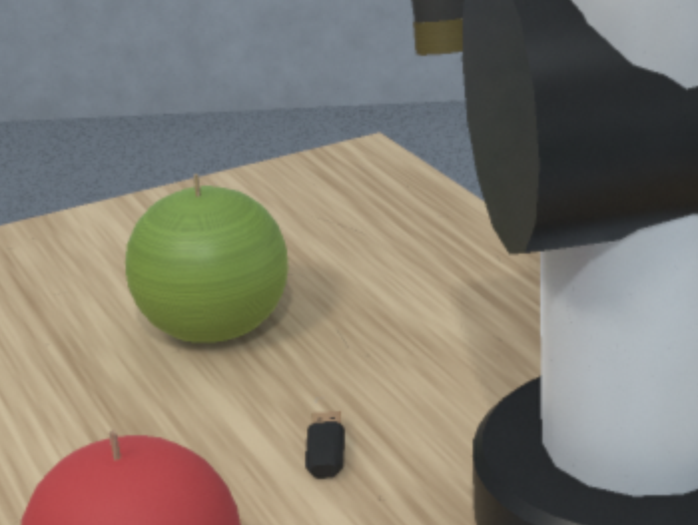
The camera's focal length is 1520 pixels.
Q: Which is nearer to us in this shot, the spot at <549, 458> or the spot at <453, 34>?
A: the spot at <549, 458>
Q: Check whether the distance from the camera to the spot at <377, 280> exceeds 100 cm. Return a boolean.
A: false
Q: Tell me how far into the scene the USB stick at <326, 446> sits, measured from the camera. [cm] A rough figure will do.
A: 62 cm
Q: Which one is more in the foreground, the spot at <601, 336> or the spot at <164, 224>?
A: the spot at <601, 336>
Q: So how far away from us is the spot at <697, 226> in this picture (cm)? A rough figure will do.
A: 48 cm
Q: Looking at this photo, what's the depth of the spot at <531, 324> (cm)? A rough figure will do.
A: 72 cm
